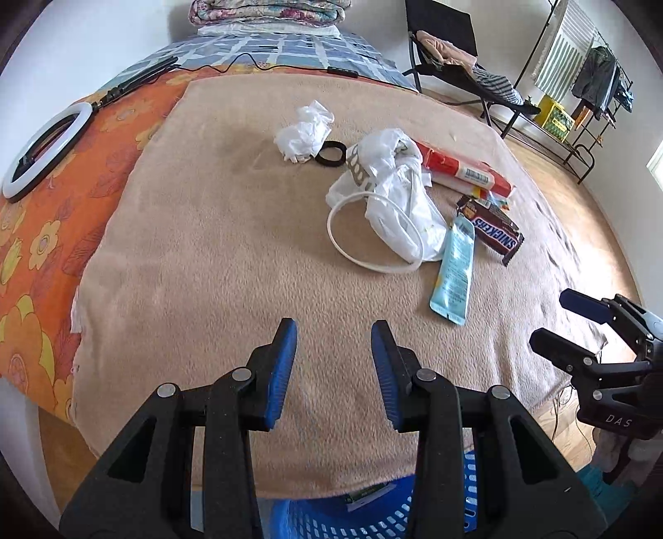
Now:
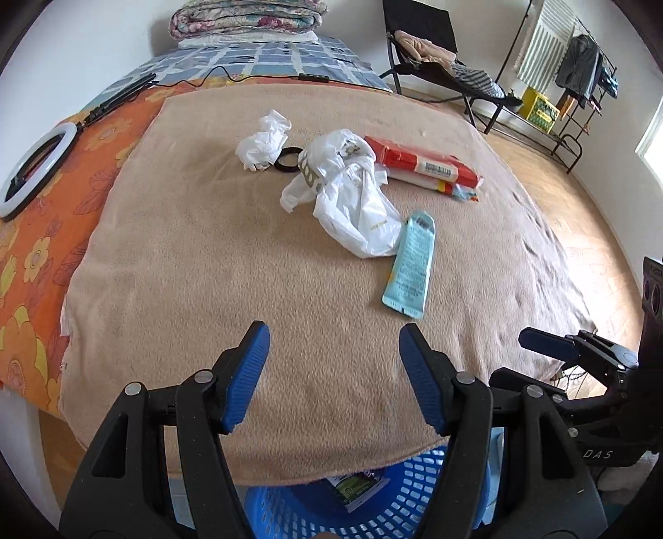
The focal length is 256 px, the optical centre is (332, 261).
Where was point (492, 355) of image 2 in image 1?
[522, 362]
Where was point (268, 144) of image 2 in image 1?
[312, 135]
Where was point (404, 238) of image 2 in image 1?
[449, 243]
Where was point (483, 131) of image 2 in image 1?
[499, 136]
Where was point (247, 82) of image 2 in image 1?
[275, 71]
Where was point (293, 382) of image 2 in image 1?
[343, 390]
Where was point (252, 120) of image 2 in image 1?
[287, 109]
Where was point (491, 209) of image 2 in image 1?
[519, 218]
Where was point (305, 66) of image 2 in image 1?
[331, 60]
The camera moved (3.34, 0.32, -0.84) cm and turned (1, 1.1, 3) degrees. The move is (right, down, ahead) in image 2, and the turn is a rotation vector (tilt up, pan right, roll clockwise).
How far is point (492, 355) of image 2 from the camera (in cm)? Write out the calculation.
Match in image 1: (522, 362)
Lens distortion: too large to triangulate
Depth ≈ 18.3 cm
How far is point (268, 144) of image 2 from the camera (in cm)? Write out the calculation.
Match in image 1: (312, 135)
Lens distortion: too large to triangulate
Depth ≈ 22.4 cm
